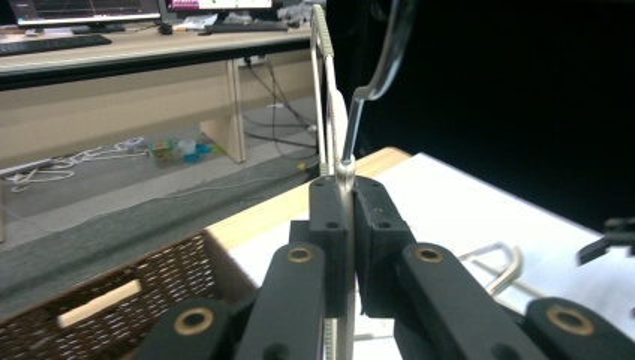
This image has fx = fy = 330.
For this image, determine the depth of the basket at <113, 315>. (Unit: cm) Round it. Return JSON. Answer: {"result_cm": 37}
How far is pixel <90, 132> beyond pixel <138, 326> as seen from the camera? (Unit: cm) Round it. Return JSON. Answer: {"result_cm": 97}
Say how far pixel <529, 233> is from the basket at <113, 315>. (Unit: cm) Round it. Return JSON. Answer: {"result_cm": 68}
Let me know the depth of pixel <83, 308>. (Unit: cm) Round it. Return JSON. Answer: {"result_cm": 36}
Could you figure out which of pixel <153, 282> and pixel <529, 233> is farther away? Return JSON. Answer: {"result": "pixel <529, 233>"}
